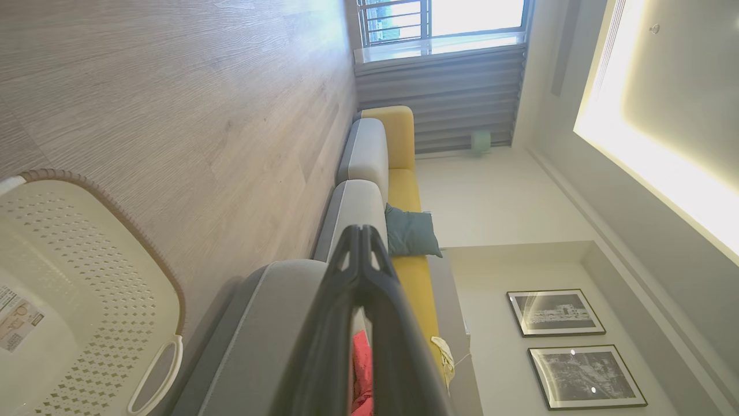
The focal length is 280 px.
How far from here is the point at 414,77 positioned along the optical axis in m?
3.570

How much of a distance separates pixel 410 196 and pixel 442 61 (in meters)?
1.862

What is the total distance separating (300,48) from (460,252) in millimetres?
2211

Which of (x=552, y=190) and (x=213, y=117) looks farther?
(x=552, y=190)

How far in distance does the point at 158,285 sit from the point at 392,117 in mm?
2841

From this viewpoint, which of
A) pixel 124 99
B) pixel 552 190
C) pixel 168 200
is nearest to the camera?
pixel 124 99

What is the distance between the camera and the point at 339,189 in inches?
75.35

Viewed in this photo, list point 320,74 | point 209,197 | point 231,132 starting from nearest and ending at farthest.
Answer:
point 209,197 → point 231,132 → point 320,74

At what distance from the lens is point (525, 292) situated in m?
2.634

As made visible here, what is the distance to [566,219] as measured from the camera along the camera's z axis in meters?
2.868

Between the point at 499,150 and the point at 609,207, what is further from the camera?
the point at 499,150

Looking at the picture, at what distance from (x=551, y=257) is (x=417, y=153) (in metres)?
2.187

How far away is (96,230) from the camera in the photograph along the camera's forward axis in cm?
34.8

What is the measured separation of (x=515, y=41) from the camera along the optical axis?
3.356 metres

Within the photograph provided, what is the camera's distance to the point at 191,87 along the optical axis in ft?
2.271

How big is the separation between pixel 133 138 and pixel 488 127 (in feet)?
13.605

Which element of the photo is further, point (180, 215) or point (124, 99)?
point (180, 215)

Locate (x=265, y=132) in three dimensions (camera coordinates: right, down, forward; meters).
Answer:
(-0.384, -0.258, 1.076)

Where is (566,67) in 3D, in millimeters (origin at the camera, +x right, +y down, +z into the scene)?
(2308, -1534, 3213)

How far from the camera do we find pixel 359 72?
138.61 inches

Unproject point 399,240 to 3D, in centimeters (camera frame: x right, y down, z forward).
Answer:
(23.7, 29.3, 207.5)

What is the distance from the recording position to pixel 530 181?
11.301ft

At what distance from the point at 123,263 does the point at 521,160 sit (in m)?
4.265
